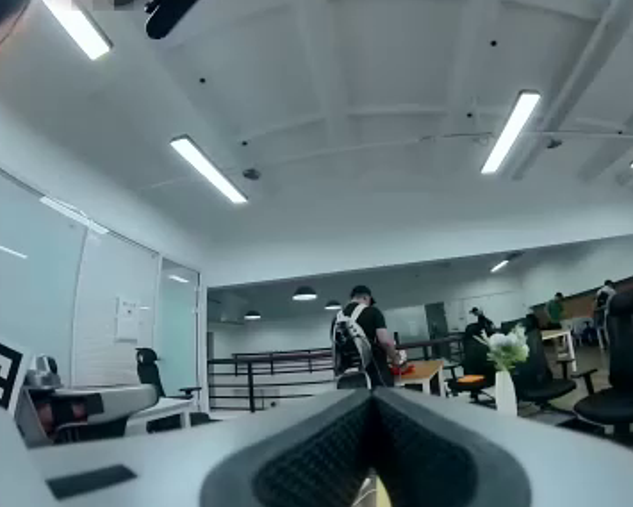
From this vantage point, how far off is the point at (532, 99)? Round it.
Approximately 5 feet
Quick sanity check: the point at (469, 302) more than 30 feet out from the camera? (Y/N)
N
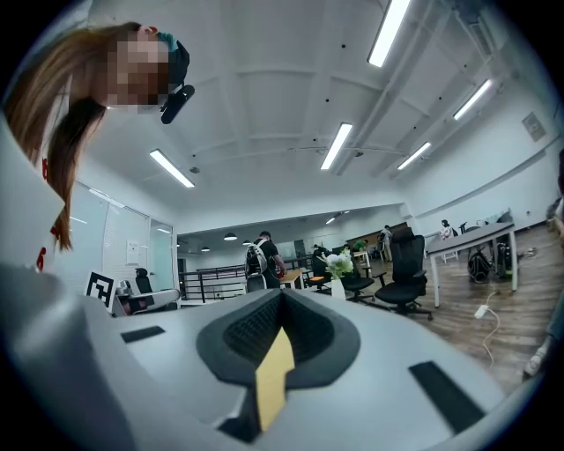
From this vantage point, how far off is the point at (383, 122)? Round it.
Approximately 7 feet
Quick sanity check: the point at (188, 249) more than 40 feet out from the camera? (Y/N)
N
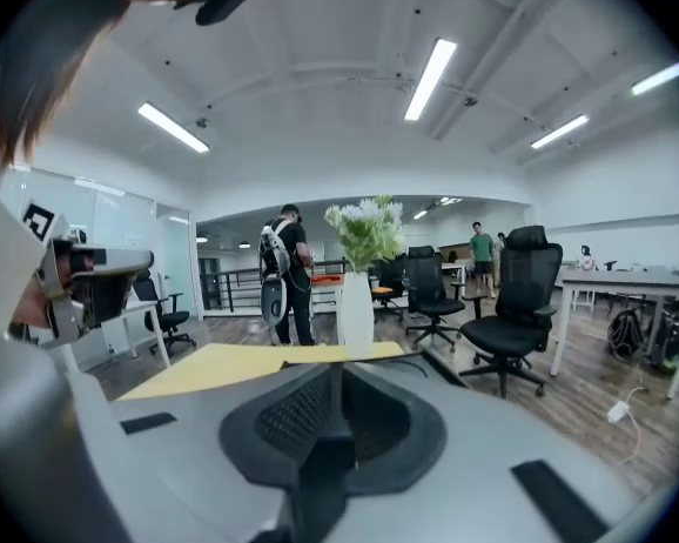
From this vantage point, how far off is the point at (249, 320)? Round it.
Approximately 10 feet
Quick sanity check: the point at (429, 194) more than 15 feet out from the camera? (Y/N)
N
